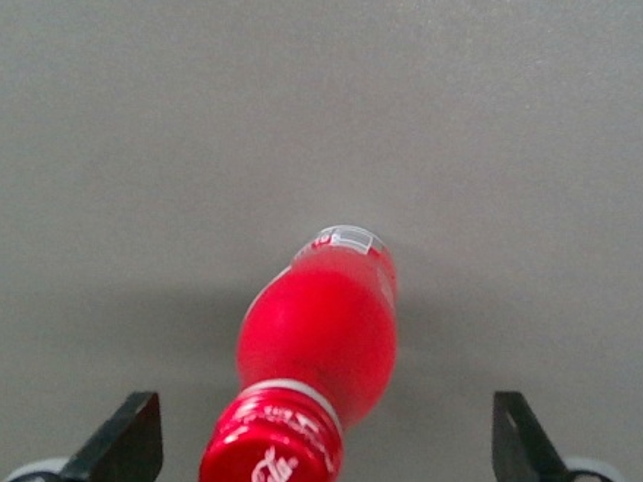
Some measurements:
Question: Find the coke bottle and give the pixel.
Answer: [317, 354]

